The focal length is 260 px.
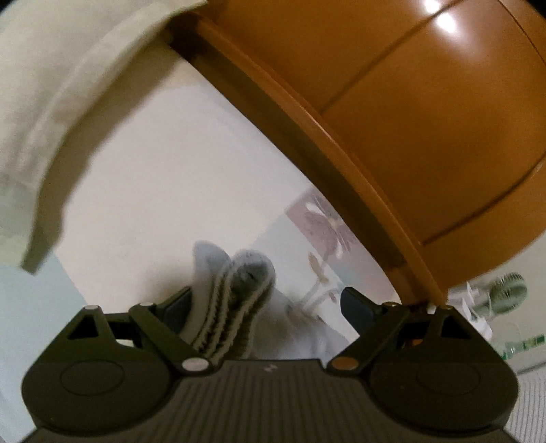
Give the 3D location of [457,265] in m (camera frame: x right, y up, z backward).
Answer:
(0.304, -0.058, -0.327)

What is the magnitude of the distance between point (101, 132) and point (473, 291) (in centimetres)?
65.8

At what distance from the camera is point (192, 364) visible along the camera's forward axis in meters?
0.06

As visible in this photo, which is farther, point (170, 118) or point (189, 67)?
point (189, 67)

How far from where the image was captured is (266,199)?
31.6 cm

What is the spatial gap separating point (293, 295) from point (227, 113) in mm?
273

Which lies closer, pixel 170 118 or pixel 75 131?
pixel 75 131

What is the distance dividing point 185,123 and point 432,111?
32.6 cm

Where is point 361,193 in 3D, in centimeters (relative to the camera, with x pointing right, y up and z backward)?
(13.0, 5.1, -33.9)

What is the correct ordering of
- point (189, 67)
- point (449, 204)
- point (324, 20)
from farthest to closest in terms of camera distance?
point (189, 67) → point (449, 204) → point (324, 20)

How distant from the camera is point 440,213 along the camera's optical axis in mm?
312

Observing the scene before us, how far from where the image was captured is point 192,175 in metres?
0.27

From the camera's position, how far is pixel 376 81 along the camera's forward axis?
274 mm

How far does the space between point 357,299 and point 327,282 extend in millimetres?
201

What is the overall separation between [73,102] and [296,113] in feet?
0.91

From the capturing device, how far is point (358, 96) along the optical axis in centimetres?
29.6

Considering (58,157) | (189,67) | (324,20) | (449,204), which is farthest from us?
(189,67)

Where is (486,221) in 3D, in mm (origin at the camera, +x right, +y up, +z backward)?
(323, 12, -275)

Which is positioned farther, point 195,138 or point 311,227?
point 311,227

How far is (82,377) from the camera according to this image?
4.5cm

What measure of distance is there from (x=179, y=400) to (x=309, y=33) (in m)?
0.40

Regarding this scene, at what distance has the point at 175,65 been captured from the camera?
0.33m

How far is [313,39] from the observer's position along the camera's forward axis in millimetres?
279
